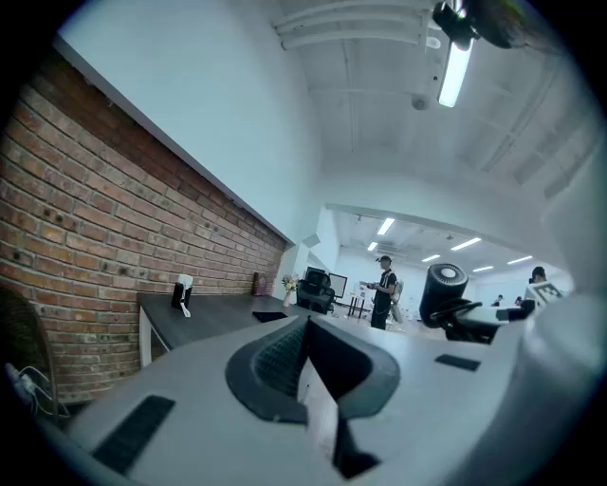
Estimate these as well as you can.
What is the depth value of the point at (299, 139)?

1344 millimetres

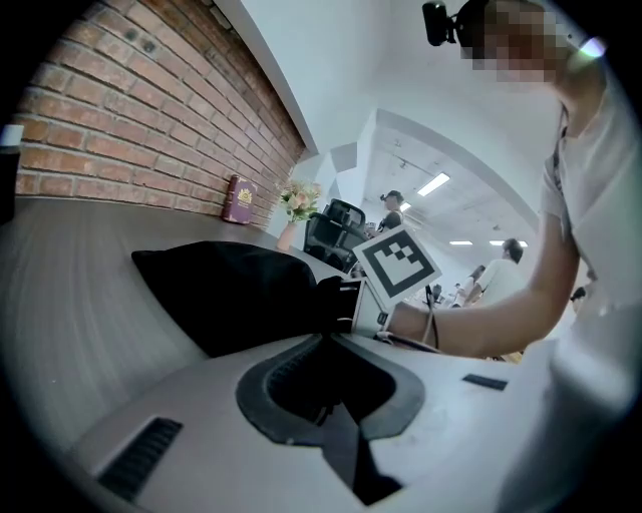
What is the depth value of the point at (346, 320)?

136 millimetres

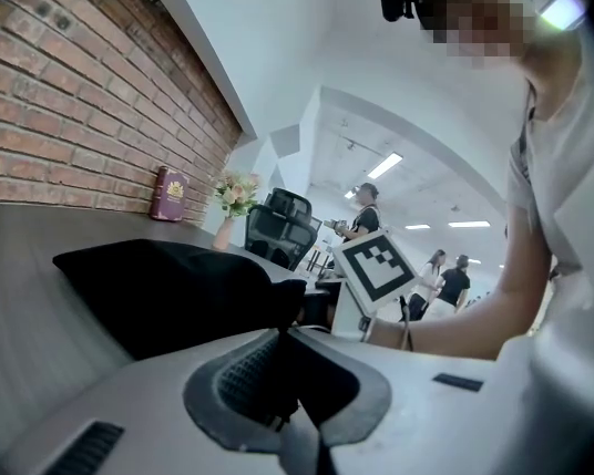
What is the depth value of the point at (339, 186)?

4909 millimetres

